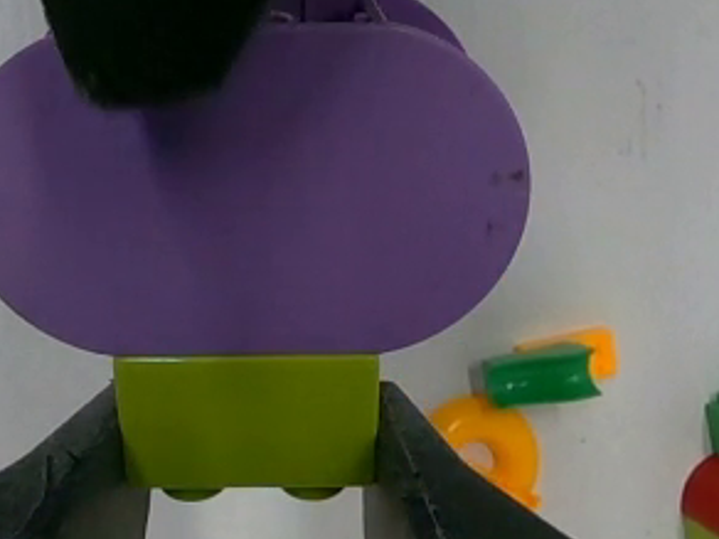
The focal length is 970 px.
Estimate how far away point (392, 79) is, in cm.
9.9
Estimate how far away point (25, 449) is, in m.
0.310
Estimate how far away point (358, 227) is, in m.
0.106
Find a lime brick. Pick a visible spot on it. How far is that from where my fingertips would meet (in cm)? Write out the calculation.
Where the fingertips would meet: pixel (255, 400), depth: about 14.9 cm
Lime brick: pixel (249, 419), depth: about 12.3 cm
Forward = object depth - fingertip depth = 12.3 - 14.9 = -2.6 cm
Right of the fingertips: about 0.0 cm
Down from the fingertips: about -0.1 cm
Straight-line distance = sqrt(forward^2 + right^2 + down^2) = sqrt((-2.6)^2 + 0.0^2 + (-0.1)^2) = 2.6 cm
